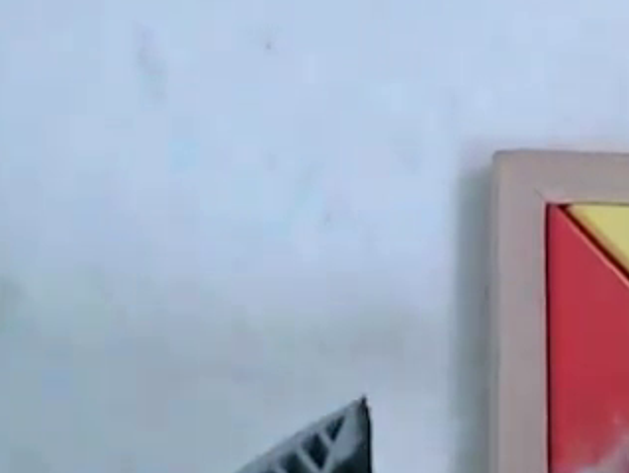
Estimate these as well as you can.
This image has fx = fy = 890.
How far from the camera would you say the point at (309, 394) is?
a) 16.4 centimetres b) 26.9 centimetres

a)

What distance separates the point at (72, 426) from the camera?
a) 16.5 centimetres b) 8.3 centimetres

a)

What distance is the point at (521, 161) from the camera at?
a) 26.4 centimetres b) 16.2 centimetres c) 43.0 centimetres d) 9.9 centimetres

b)

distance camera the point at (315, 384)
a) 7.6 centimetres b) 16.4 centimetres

b)

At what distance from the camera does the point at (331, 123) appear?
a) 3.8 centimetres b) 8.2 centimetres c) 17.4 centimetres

c)

